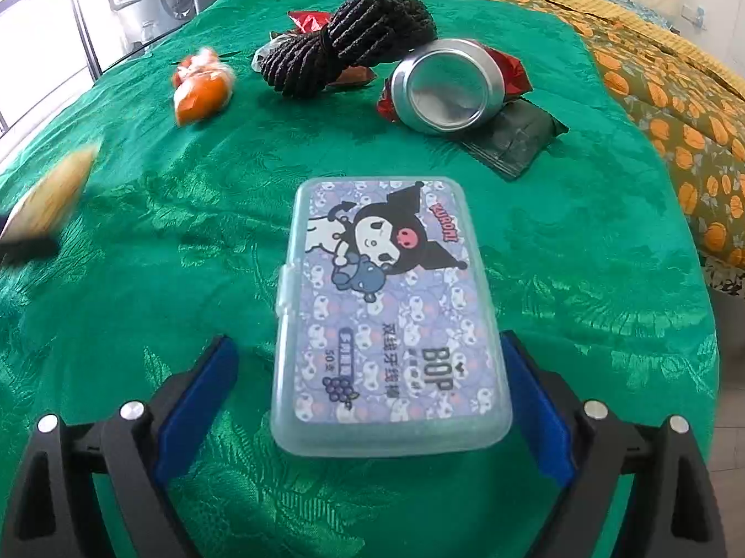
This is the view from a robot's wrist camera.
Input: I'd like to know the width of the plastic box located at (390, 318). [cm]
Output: 5.7 cm.
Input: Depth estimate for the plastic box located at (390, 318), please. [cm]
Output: 8.5 cm.
